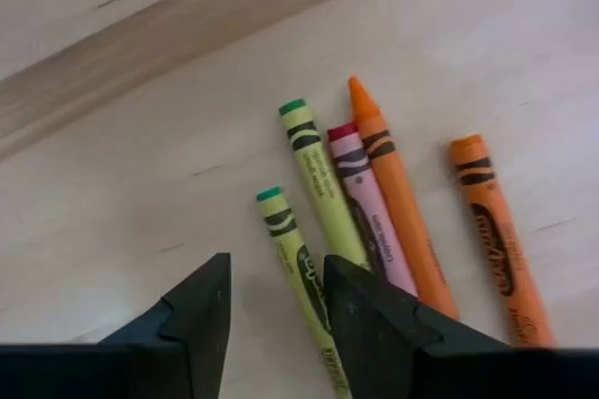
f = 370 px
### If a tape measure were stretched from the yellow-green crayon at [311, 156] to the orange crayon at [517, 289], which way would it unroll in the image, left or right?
right

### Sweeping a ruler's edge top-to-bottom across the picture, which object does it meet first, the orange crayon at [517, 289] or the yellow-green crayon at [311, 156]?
the yellow-green crayon

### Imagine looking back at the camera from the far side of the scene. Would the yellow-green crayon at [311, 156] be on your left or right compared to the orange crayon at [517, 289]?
right

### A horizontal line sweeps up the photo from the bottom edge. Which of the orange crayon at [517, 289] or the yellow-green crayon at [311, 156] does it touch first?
the orange crayon

